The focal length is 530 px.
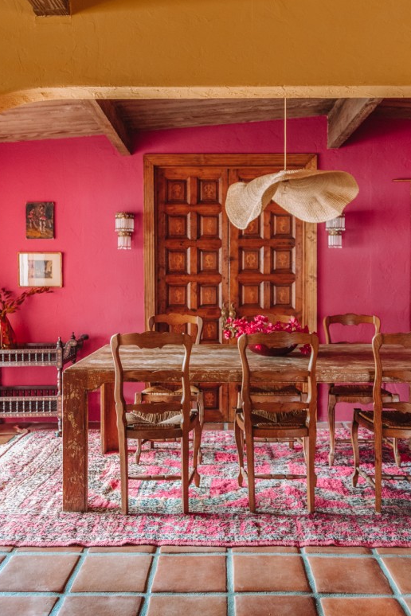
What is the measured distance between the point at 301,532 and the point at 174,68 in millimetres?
2436

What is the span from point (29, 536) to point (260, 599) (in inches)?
52.4

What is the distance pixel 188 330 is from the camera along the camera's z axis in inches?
210

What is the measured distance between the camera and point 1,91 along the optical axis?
6.86 feet

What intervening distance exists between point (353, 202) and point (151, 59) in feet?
11.1

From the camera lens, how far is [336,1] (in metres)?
2.11

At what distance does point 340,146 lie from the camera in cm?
498

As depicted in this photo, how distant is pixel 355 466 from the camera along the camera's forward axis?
11.7 ft

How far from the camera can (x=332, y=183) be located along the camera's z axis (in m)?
3.08

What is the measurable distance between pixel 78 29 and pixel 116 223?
3013 millimetres

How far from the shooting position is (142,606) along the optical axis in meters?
2.35

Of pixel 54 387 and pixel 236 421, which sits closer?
pixel 236 421

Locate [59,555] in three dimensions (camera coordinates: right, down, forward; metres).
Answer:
(-0.73, 1.23, 2.78)

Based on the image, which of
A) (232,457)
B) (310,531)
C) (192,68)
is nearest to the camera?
(192,68)

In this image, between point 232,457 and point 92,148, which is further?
point 92,148

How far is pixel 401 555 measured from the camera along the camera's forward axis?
8.90ft

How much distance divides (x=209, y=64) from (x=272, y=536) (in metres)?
2.38

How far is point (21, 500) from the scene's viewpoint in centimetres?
344

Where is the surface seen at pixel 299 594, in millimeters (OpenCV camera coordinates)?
(417, 1251, 2404)

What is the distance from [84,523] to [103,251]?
2778mm

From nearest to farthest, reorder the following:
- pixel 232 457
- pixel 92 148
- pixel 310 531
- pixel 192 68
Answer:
pixel 192 68 → pixel 310 531 → pixel 232 457 → pixel 92 148

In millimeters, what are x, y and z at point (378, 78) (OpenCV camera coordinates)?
(720, -956, 2118)

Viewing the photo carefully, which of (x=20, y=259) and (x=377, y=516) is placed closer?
(x=377, y=516)
